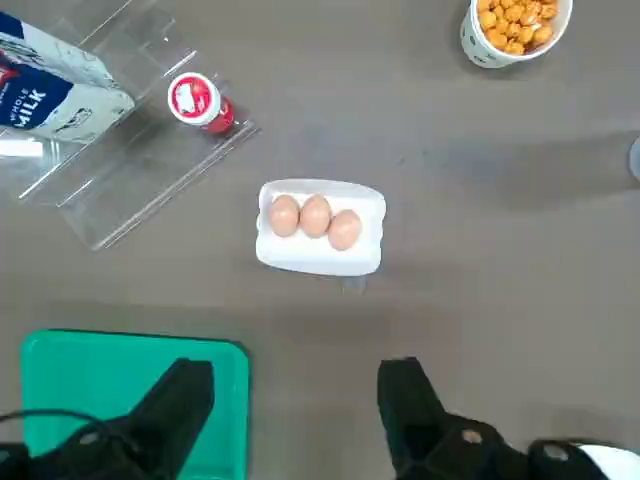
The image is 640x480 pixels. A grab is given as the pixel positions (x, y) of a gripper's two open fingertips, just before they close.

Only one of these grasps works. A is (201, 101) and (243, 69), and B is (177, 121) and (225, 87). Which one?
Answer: B

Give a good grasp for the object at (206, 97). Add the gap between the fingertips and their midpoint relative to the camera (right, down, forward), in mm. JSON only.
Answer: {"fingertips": [[184, 131], [217, 77]], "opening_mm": 77, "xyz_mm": [-149, -170, 469]}

